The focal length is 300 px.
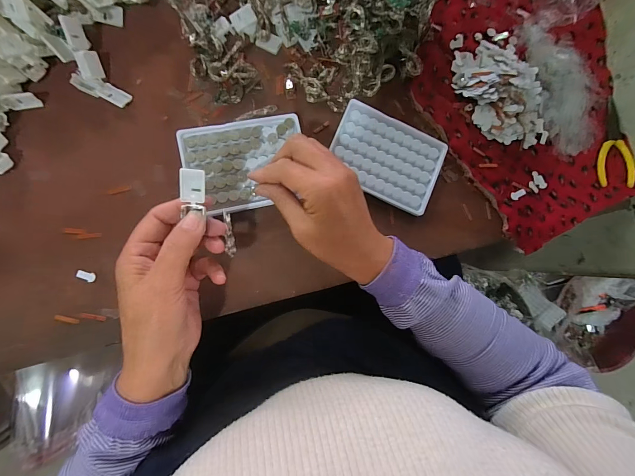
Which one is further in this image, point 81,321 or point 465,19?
point 465,19

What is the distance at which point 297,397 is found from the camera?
0.264 metres

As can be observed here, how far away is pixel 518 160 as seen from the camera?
0.388 m

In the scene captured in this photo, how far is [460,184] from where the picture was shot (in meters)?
0.377

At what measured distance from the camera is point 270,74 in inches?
14.00

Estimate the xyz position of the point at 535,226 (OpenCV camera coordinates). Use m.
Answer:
(0.270, -0.015, 0.378)

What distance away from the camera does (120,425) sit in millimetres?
236

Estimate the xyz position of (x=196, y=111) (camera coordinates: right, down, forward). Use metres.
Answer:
(-0.135, -0.141, 0.340)

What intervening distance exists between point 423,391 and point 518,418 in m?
0.093

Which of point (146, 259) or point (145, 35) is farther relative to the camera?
point (145, 35)

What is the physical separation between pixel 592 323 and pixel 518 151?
127.1 cm

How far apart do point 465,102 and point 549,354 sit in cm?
29.5

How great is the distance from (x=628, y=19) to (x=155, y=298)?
2.018 feet

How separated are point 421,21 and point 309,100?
0.522ft

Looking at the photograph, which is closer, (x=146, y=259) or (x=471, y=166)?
(x=146, y=259)

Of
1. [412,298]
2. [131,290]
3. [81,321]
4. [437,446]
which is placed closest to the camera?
[437,446]

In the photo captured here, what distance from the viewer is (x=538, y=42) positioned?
39.5cm

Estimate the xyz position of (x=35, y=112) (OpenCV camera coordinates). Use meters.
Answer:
(-0.296, -0.131, 0.319)

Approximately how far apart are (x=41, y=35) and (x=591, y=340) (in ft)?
5.839

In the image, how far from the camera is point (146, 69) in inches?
13.36

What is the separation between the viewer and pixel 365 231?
10.81 inches

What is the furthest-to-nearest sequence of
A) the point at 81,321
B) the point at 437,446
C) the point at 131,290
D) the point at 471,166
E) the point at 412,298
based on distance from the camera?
1. the point at 471,166
2. the point at 81,321
3. the point at 412,298
4. the point at 131,290
5. the point at 437,446

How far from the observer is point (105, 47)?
33.4cm
